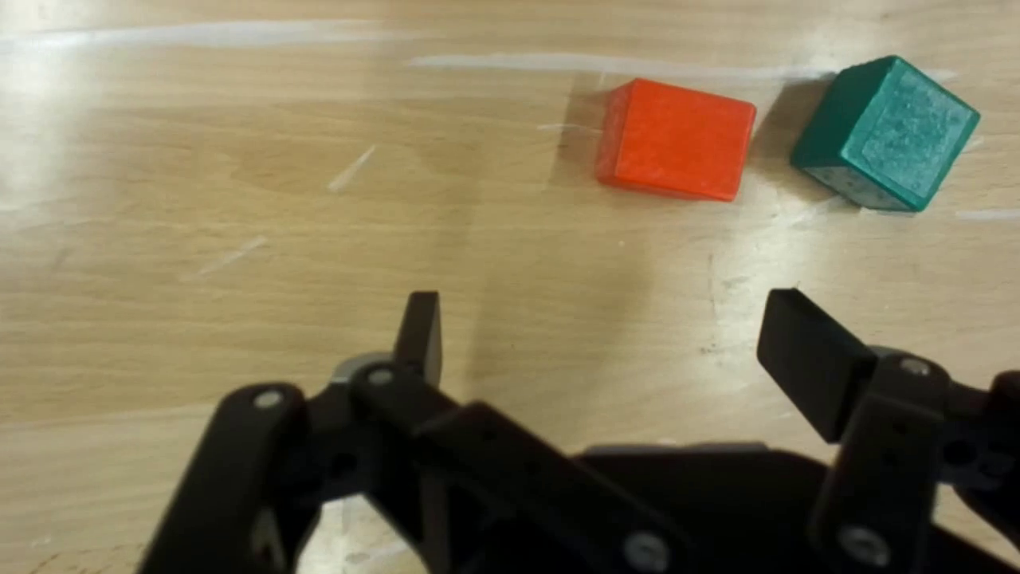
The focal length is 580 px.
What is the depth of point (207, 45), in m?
0.172
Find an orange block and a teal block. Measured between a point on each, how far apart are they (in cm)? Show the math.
Orange block: at (684, 141), depth ~ 16.6 cm
Teal block: at (890, 135), depth ~ 17.1 cm
Difference across the image ~ 6.2 cm
Depth difference = 17.1 - 16.6 = 0.5 cm
Distance = sqrt(difference across the image**2 + depth difference**2) = sqrt(6.2**2 + 0.5**2) = 6.2 cm
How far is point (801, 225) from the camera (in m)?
0.198
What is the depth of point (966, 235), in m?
0.207
